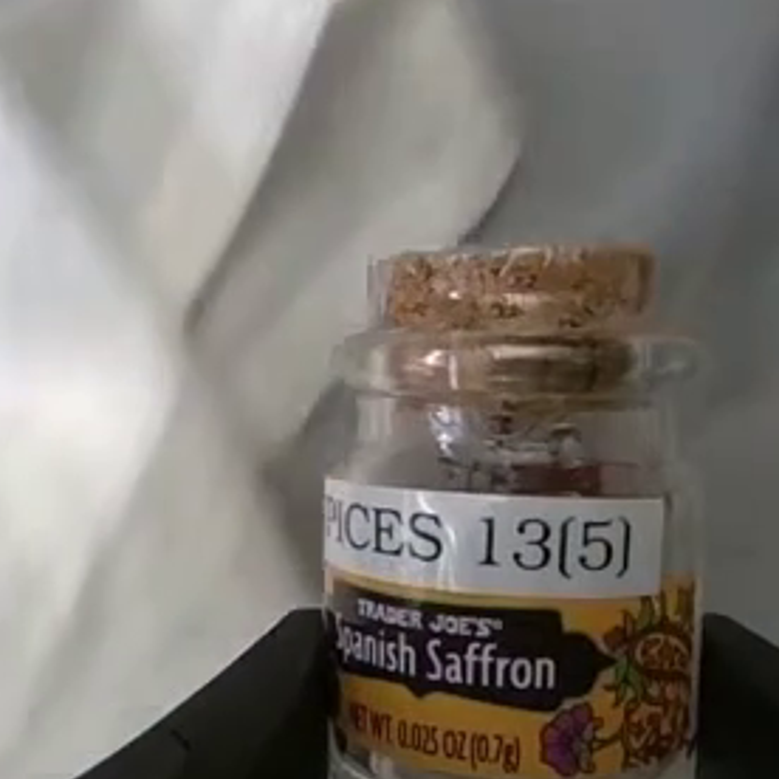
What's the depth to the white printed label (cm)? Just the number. 8.6
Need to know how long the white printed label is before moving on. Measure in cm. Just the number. 3.4
